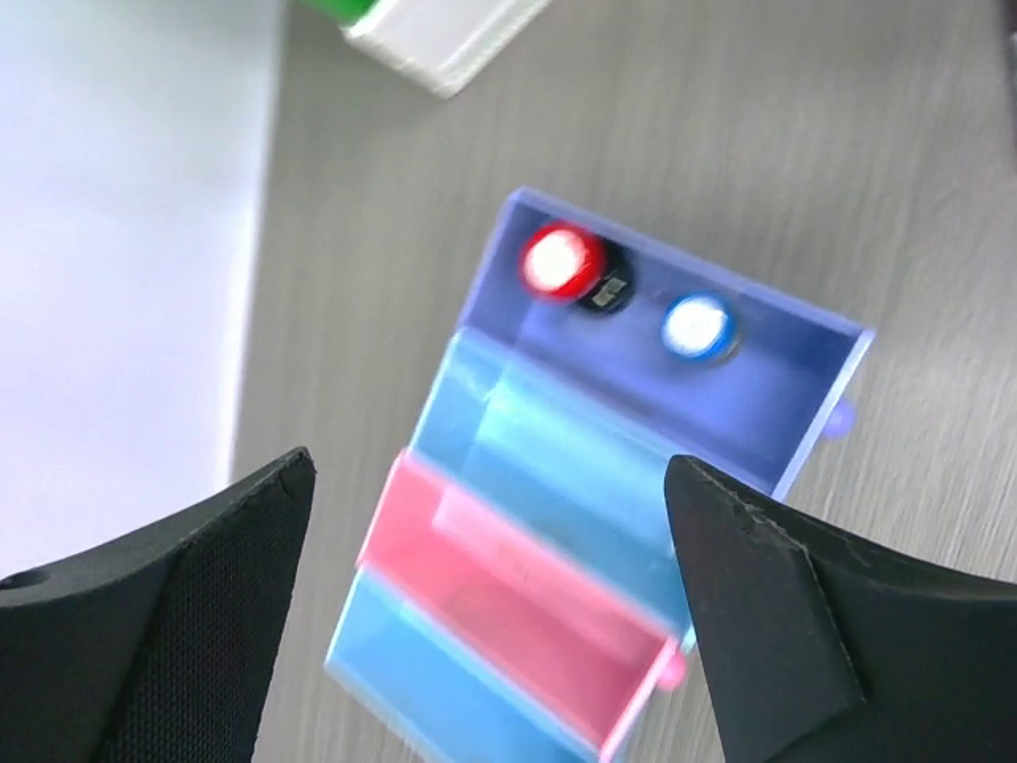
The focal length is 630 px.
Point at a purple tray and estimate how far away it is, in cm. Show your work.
Position in the image: (754, 412)
Opposite edges: (479, 270), (848, 423)
Size in the image = √((848 − 479)² + (423 − 270)²) = 399 px
True size ≈ 18.8 cm
Depth = focal length × true size / size in the image = 630 × 18.8 / 399 = 29.7 cm
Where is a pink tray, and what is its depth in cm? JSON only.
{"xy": [552, 631], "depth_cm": 36.2}
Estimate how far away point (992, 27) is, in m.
0.262
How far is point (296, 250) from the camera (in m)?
0.450
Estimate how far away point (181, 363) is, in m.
0.450
